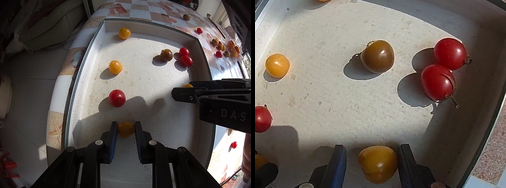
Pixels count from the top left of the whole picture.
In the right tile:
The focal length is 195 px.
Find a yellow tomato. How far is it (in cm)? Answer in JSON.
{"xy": [378, 163], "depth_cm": 10.7}
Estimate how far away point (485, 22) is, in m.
0.12
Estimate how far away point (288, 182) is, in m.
0.15
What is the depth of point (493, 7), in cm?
10.2
